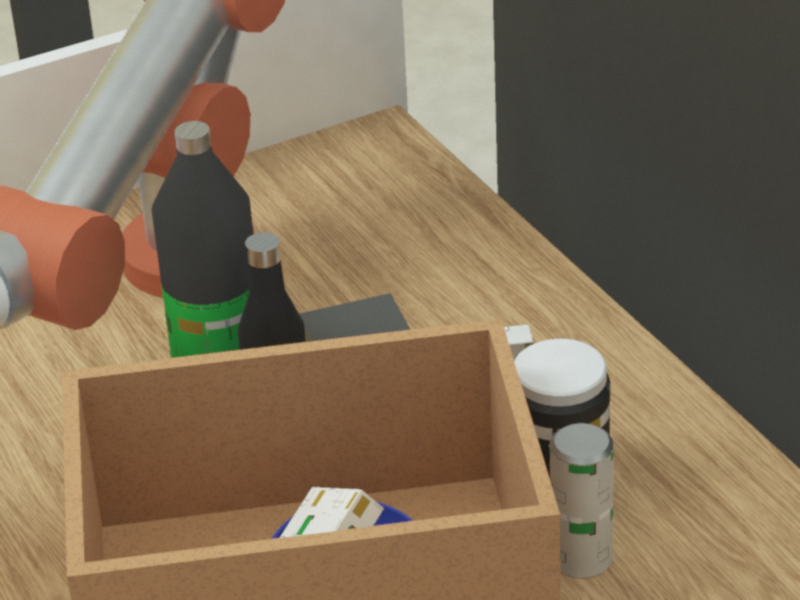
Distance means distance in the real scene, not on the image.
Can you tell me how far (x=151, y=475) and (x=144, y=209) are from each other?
1.297 feet

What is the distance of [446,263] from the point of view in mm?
2315

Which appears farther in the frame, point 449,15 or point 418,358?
point 449,15

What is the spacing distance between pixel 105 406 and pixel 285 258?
0.453m

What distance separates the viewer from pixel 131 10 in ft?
14.923

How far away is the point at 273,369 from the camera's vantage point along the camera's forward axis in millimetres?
1926

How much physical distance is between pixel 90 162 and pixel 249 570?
49.3 cm

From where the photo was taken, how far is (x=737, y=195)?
2245mm

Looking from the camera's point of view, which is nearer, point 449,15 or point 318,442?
point 318,442

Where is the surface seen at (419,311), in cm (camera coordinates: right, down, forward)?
(2.0, 1.2, 224.9)

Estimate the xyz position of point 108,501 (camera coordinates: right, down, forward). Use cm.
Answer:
(-25.8, 17.8, 198.5)

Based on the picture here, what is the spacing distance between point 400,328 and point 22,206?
0.373 metres

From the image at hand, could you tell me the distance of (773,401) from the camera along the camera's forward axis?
2310 millimetres

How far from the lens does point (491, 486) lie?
6.631ft

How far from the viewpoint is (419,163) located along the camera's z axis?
2.473m

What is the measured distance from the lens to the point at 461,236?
2.354 metres
